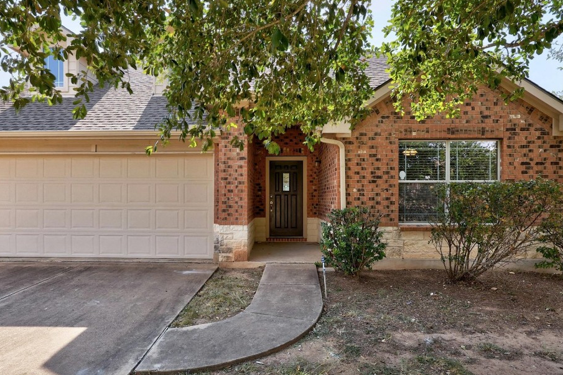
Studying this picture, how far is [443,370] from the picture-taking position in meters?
3.28

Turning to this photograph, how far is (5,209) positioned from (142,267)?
3.75m

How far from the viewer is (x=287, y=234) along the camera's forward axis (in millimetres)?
9914

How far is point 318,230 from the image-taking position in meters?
9.69

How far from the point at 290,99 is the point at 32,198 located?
6.98 metres

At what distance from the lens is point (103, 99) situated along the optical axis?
8.52m

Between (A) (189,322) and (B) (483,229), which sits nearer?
(A) (189,322)

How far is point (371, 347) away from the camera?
3.71 m

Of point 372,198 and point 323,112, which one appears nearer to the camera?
point 323,112

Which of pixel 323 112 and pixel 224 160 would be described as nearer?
pixel 323 112

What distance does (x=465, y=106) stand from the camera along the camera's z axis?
22.7 ft

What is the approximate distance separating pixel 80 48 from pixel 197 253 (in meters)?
5.34

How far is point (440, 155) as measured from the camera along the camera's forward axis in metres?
7.05

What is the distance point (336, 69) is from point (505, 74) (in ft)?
8.93

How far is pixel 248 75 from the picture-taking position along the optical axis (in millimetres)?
3639

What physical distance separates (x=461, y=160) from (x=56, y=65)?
1063 cm

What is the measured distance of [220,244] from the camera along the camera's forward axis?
7.31 m

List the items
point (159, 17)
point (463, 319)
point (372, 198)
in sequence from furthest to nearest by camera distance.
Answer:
point (372, 198) > point (463, 319) > point (159, 17)

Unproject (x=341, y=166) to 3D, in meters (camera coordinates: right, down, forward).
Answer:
(1.21, -0.43, 6.85)

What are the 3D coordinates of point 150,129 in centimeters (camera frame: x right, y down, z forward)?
(-283, -125, 702)

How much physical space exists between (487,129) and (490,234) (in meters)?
2.45

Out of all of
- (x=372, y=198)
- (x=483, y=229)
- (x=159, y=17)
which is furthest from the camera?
(x=372, y=198)

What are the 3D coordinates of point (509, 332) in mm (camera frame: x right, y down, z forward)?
(2782, 1769, 4228)
